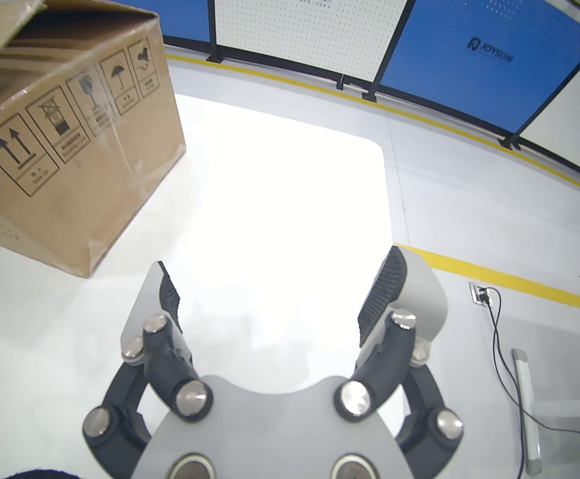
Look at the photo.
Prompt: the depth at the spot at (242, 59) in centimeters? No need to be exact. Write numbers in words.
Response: One hundred eighty-nine centimetres.

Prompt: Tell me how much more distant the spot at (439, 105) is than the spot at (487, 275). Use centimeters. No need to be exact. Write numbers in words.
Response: Eighty-four centimetres.

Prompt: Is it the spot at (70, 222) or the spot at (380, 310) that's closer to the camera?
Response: The spot at (380, 310).

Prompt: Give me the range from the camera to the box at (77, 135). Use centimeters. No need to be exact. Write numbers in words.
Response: Seventeen centimetres.

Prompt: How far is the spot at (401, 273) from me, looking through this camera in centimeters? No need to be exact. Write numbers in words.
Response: Nine centimetres.

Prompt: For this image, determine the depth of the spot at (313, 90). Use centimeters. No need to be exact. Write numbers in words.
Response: One hundred eighty-one centimetres.

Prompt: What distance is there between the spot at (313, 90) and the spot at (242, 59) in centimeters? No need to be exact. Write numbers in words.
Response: Seventy-three centimetres.

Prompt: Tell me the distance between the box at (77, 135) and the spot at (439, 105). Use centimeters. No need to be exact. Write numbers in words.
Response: Two hundred seventy centimetres.

